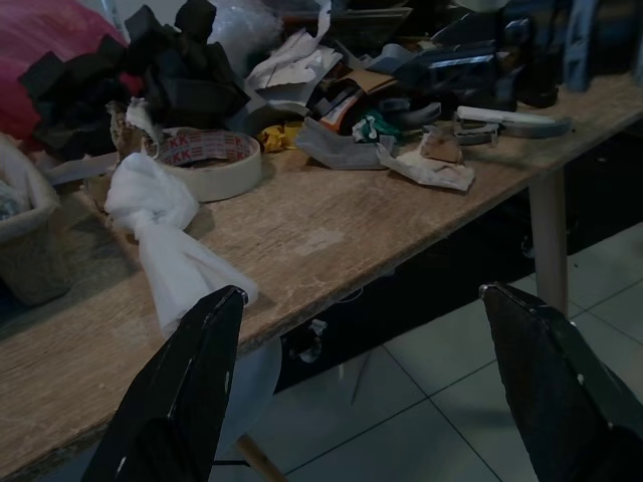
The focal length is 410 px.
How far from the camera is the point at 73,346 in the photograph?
0.19 metres

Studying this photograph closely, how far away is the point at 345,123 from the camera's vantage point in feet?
1.20

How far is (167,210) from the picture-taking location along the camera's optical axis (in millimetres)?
250

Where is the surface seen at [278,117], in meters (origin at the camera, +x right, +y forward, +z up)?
(-0.047, 0.383, 0.112)

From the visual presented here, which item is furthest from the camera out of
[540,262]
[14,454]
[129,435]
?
[540,262]

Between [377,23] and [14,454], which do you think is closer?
[14,454]

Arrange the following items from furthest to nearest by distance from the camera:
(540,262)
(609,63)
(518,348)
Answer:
(540,262)
(609,63)
(518,348)

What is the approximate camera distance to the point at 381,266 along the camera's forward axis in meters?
0.23

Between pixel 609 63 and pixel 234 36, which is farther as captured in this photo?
pixel 234 36

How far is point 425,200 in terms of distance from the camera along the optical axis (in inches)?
11.04

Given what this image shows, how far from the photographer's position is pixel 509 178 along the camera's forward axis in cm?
30.3

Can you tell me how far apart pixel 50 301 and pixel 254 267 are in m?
0.11

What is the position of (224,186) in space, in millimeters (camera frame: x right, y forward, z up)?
(-75, 295, 36)

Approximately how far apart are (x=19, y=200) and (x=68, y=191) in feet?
0.36

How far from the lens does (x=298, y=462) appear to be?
832 millimetres

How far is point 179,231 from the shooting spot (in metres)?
0.22

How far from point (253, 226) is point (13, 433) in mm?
154

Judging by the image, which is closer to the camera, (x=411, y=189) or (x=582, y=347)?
(x=582, y=347)

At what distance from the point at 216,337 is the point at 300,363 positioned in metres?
0.98

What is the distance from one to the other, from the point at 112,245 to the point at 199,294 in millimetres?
109

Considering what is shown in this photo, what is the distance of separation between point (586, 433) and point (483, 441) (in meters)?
0.92

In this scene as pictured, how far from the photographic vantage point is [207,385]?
80 mm

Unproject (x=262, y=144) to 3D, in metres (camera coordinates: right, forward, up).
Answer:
(-0.061, 0.376, 0.085)
